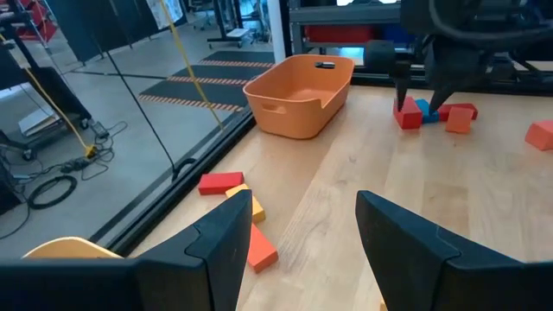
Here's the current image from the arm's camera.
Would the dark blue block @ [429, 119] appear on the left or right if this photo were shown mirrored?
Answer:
Left.
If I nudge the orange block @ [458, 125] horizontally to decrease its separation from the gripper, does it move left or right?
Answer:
Left.
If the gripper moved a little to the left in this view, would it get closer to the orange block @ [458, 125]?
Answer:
No.
